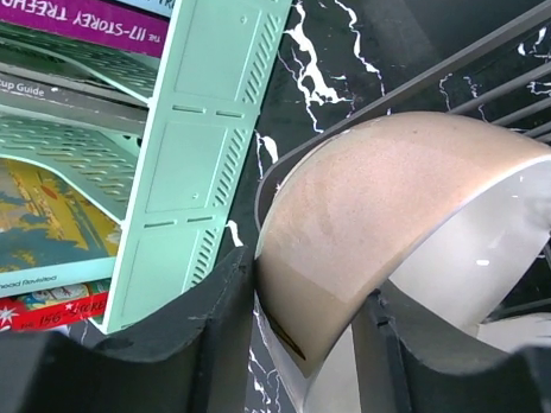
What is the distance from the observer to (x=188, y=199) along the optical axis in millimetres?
324

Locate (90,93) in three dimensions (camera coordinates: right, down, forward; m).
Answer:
(-0.116, -0.072, 0.301)

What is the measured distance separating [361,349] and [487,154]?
0.194 feet

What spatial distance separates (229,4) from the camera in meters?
0.28

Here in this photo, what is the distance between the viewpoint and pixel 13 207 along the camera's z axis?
12.46 inches

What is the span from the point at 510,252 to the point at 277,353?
4.53 inches

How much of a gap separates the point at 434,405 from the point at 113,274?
28.3 cm

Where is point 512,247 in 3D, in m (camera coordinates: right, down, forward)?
(0.100, 0.017, 0.187)

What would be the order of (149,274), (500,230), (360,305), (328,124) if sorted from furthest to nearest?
(149,274) > (328,124) > (500,230) > (360,305)

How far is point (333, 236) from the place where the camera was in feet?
0.38

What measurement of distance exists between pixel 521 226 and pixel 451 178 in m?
0.09

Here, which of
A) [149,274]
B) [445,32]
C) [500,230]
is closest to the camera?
[500,230]

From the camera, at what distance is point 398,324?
8.6 cm

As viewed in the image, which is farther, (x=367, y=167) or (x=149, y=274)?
(x=149, y=274)

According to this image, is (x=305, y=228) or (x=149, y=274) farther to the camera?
(x=149, y=274)

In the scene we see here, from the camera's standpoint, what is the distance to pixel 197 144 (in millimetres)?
308

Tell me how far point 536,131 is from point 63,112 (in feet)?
0.89

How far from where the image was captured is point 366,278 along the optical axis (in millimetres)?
106

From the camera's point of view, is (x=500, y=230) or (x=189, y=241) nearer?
(x=500, y=230)

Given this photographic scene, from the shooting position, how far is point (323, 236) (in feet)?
0.38

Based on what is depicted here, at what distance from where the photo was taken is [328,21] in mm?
295

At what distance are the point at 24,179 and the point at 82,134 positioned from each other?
3.94 inches

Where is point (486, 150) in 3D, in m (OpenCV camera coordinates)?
(0.053, -0.014, 0.112)
